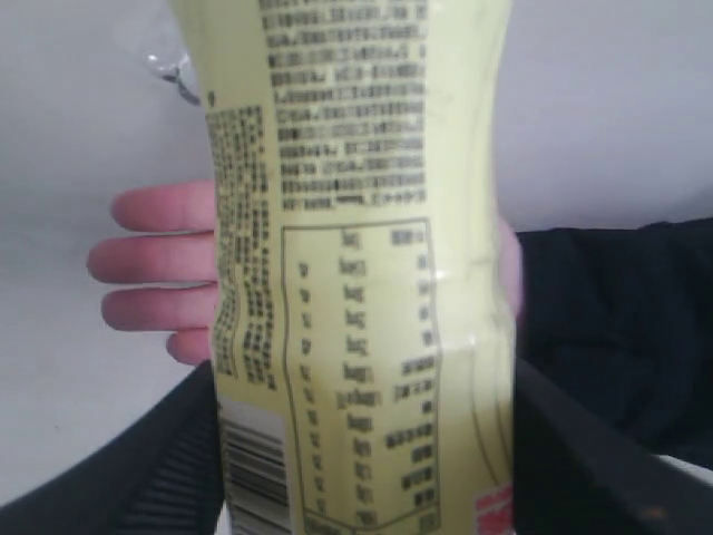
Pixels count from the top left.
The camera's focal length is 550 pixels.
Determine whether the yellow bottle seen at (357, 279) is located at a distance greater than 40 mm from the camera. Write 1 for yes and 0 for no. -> 1
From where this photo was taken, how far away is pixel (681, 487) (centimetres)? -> 7.0 cm, roughly.
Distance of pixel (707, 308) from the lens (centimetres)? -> 21.0 cm or so.
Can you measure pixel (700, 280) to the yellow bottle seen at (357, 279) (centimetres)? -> Just about 19.1 cm.
